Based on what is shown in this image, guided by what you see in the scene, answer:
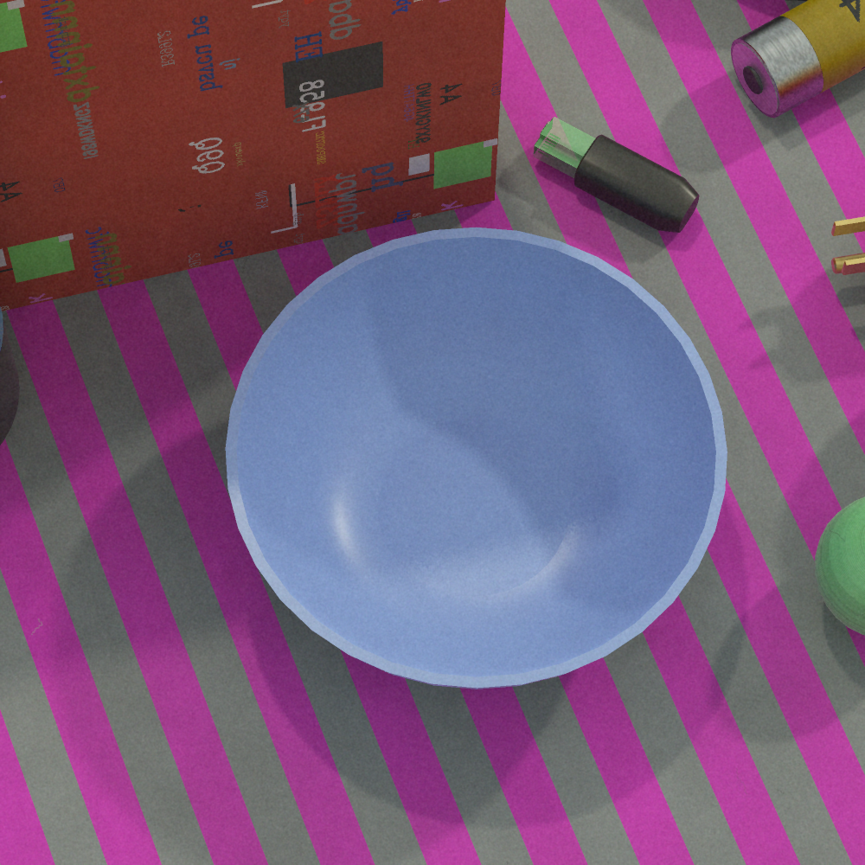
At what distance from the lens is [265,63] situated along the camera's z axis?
0.811m

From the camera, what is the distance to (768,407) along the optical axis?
0.889 m

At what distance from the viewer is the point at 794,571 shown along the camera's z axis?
869 millimetres

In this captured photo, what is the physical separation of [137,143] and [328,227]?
0.088 metres

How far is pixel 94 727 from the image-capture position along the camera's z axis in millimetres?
849

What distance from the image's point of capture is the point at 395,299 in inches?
34.34

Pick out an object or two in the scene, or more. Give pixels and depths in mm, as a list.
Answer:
- bowl [476, 458]: 878 mm

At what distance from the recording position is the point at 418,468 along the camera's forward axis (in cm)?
87.6

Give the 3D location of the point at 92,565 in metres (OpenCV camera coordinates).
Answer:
(-0.095, 0.037, 0.868)

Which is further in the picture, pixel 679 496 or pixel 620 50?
pixel 620 50

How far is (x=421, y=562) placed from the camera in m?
0.865

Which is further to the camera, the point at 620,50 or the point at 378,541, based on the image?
the point at 620,50

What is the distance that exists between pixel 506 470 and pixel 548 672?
0.085m

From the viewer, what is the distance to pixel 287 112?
837 millimetres

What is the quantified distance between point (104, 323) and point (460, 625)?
0.459ft

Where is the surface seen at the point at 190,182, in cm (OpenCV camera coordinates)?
(-6.7, -6.9, 85.9)

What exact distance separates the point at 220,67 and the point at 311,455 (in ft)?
0.392
